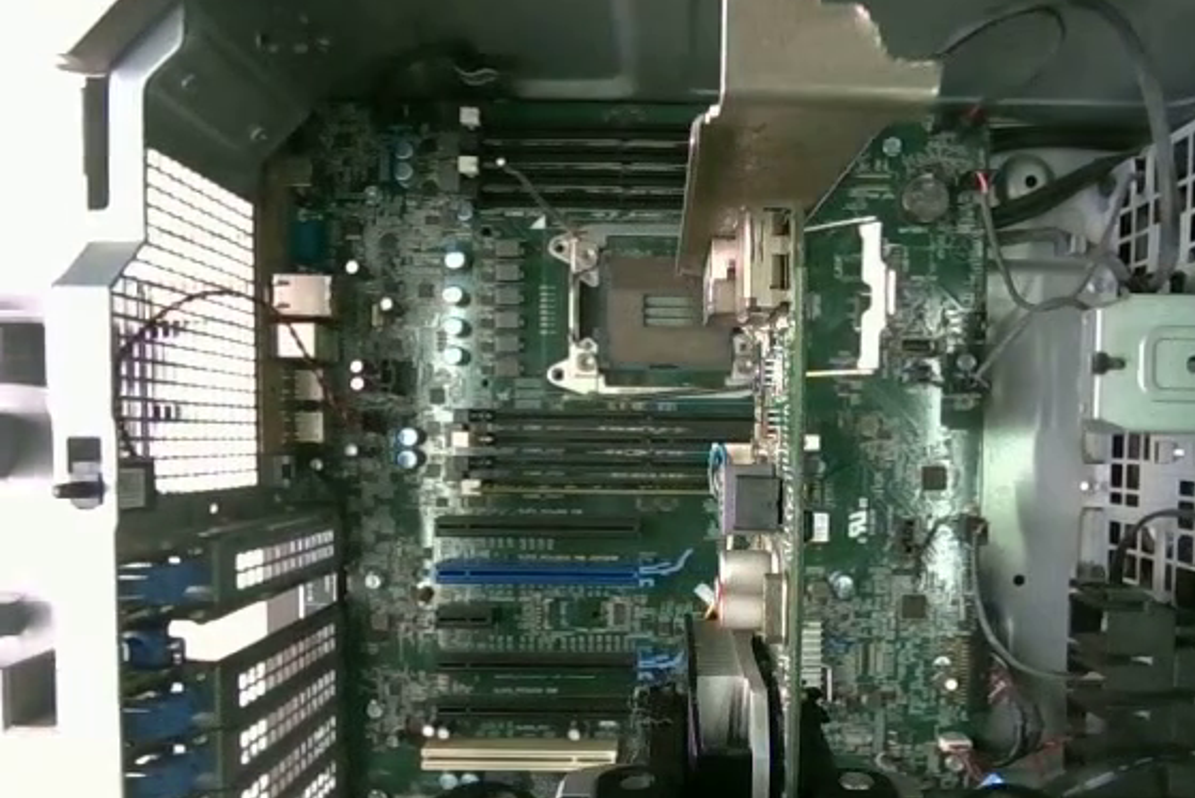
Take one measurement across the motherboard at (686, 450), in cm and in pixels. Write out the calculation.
True size ≈ 29.1 cm
Edge pixels: (326, 460), (976, 443)
Size in the image = √((976 - 326)² + (460 - 443)²) = 650 px
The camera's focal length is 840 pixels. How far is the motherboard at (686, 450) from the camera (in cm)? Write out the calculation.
Depth = focal length × true size / size in the image = 840 × 29.1 / 650 = 37.6 cm
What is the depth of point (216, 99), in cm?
27.3
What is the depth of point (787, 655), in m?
0.13
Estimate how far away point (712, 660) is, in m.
0.14
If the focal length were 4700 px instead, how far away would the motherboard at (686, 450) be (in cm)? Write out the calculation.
Depth = focal length × true size / size in the image = 4700 × 29.1 / 650 = 210.4 cm
